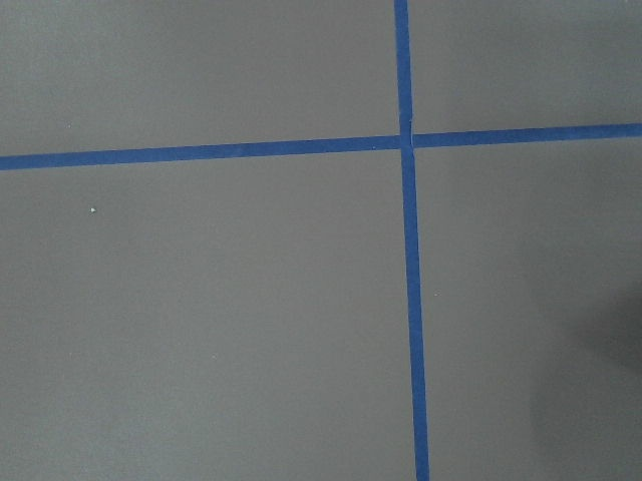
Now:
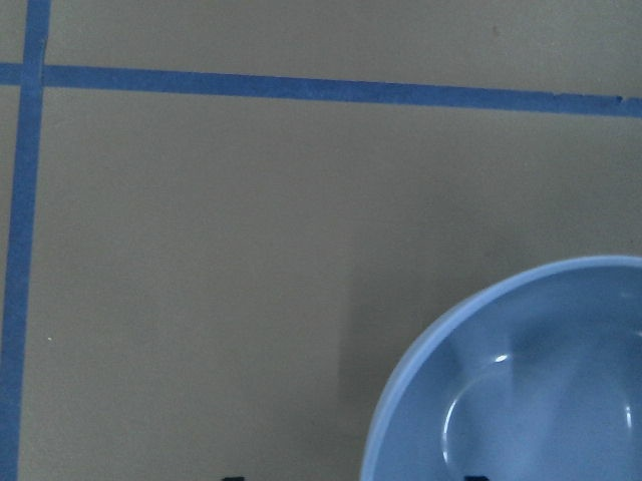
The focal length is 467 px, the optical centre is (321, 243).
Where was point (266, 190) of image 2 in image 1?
[551, 197]
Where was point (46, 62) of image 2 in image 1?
[414, 133]
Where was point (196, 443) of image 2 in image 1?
[522, 345]
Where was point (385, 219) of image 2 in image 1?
[623, 207]
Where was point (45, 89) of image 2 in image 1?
[416, 149]
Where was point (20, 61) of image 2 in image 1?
[398, 134]
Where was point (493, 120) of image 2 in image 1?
out of view
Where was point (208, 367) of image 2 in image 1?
[525, 302]
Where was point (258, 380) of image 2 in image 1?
[554, 307]
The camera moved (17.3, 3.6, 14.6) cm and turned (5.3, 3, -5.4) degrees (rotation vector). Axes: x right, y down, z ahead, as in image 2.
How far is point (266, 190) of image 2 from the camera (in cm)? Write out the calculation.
Same point in image 1: (551, 197)
Lens distortion: small
Corrected for the turn = (551, 197) rotated by (-5.3, -3, 5.4) degrees = (522, 261)
Parallax in x = 522 - 266 = 256 px
Pixels from centre = 522 - 321 = 201 px
Depth = (focal length · move right - pixels from centre · move ahead) / parallax = (467 · 17.3 - 201 · 14.6) / 256 = (8079.1 - 2934.6) / 256 = 5144.5 / 256 = 20.1 cm
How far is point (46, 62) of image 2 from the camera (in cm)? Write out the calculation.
Same point in image 1: (414, 133)
Lens distortion: small
Corrected for the turn = (414, 133) rotated by (-5.3, -3, 5.4) degrees = (395, 186)
Parallax in x = 395 - 46 = 349 px
Pixels from centre = 395 - 321 = 74 px
Depth = (focal length · move right - pixels from centre · move ahead) / parallax = (467 · 17.3 - 74 · 14.6) / 349 = (8079.1 - 1080.4) / 349 = 6998.7 / 349 = 20.1 cm
